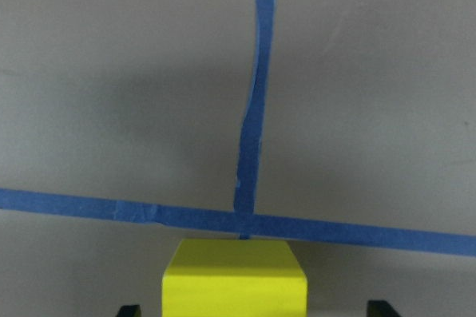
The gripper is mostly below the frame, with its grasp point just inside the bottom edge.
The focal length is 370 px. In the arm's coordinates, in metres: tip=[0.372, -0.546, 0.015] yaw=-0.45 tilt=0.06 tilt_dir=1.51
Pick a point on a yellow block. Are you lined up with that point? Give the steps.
Yellow block: at (235, 300)
Where the gripper would land: (251, 311)
Offset right in the picture ≈ -0.006 m
Offset up in the picture ≈ 0.018 m
Picture right, in the arm's axes = (cos(yaw), sin(yaw)) = (cos(-0.45), sin(-0.45)) = (0.900, -0.435)
Picture up, in the arm's axes = (-sin(yaw), cos(yaw)) = (0.435, 0.900)
Move = offset right × picture right + offset up × picture up = -0.006 × (0.900, -0.435) + 0.018 × (0.435, 0.900) = (0.002, 0.019) m
New position = tip + move = (0.372, -0.546) + (0.002, 0.019) = (0.374, -0.527) m
Length of the move = √(0.002² + 0.019²) = 0.019 m
Lined up (within 0.02 m)? 0.019 < 0.02, so yes
